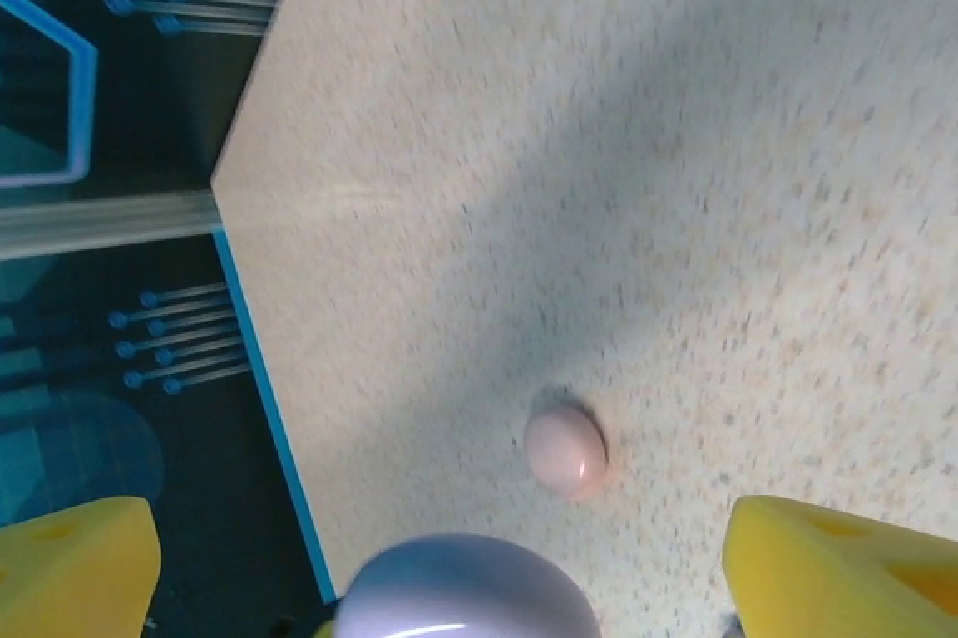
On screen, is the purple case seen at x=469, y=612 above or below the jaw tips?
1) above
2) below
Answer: 2) below
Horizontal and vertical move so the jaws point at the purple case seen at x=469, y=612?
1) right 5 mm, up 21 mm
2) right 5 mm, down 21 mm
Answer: 2) right 5 mm, down 21 mm
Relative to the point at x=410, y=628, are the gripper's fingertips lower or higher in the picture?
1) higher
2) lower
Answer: 1) higher
